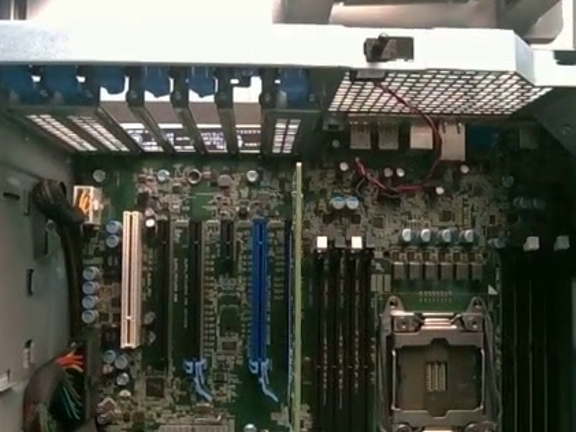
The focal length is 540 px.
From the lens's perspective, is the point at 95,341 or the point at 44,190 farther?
the point at 95,341

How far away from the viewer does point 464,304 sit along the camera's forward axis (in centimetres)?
35.7

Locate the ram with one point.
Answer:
[300, 305]

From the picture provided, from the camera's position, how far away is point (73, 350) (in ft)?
1.029

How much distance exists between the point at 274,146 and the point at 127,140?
8.6 cm

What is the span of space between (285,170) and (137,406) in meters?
0.182

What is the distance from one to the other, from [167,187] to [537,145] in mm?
238

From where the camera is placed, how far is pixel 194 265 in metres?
0.344

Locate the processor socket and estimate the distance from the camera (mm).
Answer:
(435, 372), 349 mm

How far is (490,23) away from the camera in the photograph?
1.287 feet

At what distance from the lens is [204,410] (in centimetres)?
34.0

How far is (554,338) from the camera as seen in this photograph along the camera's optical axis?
14.06 inches

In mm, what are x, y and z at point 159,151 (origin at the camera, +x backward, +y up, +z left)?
(-348, 42, 83)

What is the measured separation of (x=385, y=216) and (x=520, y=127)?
10.1 cm

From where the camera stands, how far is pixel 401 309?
1.158 feet

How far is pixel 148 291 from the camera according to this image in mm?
345

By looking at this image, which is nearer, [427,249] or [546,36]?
[427,249]

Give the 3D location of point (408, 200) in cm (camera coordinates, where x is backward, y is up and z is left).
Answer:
(-36.2, 1.0, -8.0)

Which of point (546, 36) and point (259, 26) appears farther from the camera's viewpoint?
point (546, 36)
